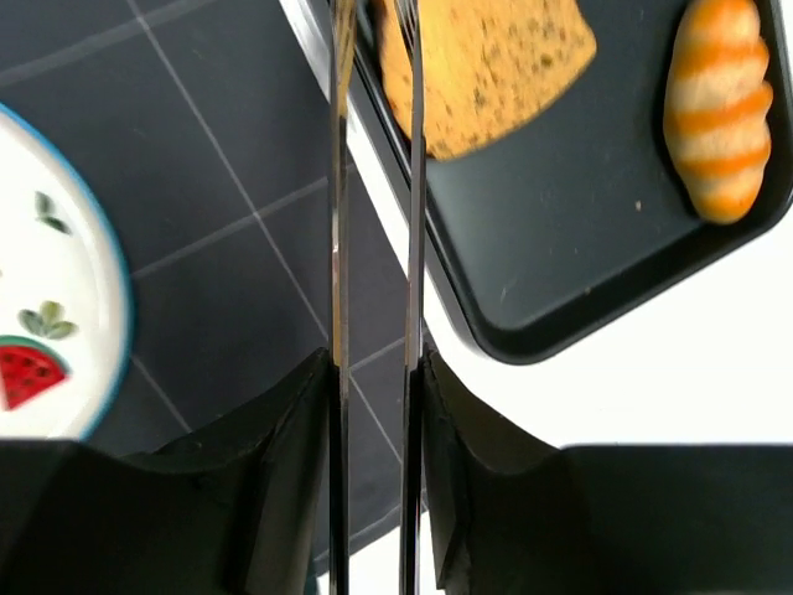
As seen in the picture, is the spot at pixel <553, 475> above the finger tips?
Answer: No.
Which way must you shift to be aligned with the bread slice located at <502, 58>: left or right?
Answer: Right, I think.
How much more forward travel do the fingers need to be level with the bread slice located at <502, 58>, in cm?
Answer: Estimated 16.3 cm.
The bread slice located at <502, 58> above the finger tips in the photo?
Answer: Yes.
